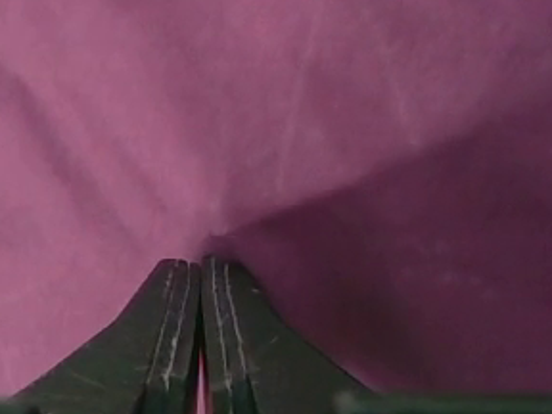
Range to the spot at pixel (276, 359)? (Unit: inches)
3.6
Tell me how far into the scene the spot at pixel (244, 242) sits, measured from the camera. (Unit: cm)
14.5
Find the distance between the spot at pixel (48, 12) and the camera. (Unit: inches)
6.0
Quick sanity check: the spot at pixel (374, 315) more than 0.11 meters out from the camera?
Yes
